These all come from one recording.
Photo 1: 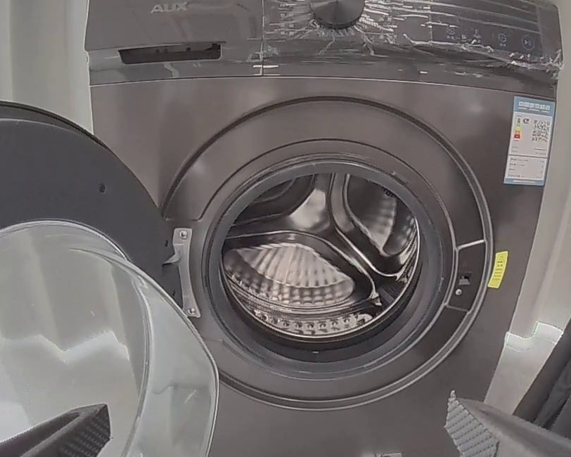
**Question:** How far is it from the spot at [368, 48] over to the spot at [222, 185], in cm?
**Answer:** roughly 23.2 centimeters

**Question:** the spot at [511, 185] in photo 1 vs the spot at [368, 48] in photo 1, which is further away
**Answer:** the spot at [511, 185] in photo 1

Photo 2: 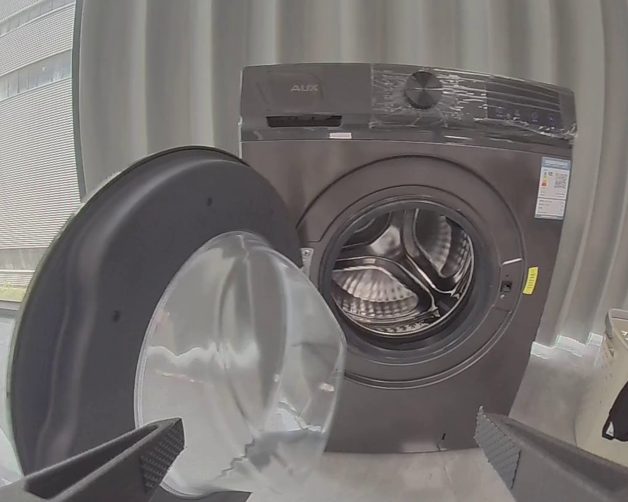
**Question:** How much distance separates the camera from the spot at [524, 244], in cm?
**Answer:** roughly 50.9 centimeters

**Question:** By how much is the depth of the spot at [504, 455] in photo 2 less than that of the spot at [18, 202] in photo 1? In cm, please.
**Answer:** 13.5 centimeters

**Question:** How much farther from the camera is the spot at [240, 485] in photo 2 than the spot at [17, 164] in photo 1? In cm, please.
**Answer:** 3.1 centimeters

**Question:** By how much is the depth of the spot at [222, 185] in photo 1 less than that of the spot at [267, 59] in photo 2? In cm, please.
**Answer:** 37.2 centimeters

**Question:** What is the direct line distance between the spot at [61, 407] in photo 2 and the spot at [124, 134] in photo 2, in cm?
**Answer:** roughly 99.0 centimeters

